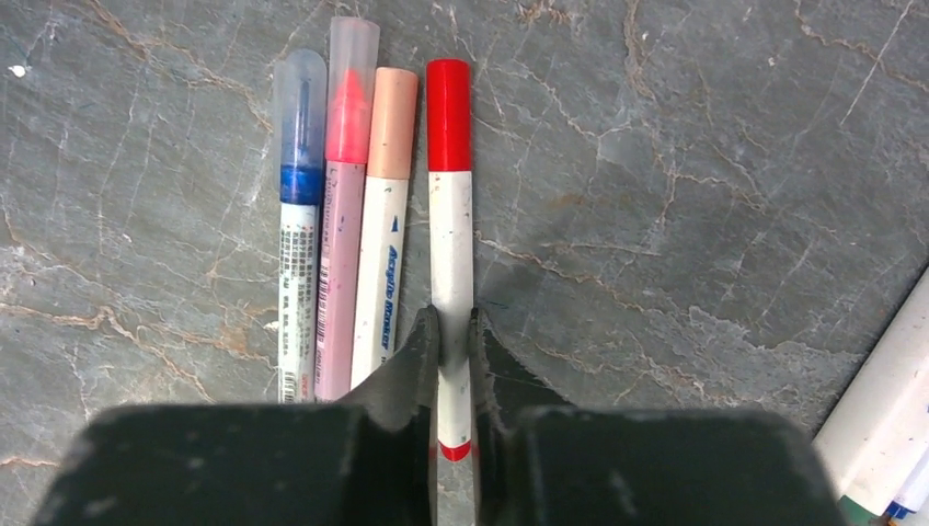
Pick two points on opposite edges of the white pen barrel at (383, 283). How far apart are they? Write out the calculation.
Actual size: about 1.2 cm
Edges: (358, 282), (399, 285)
Size in the image = sqrt((399 - 358)^2 + (285 - 282)^2) = 41 px
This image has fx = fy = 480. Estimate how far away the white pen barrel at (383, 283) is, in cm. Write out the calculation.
Depth = focal length * actual size / size in the image = 480 * 1.2 / 41 = 14.0 cm
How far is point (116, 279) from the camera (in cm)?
15.9
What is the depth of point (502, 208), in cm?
14.5
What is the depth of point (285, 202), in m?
0.139
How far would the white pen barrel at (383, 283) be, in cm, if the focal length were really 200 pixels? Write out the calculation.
Depth = focal length * actual size / size in the image = 200 * 1.2 / 41 = 5.9 cm
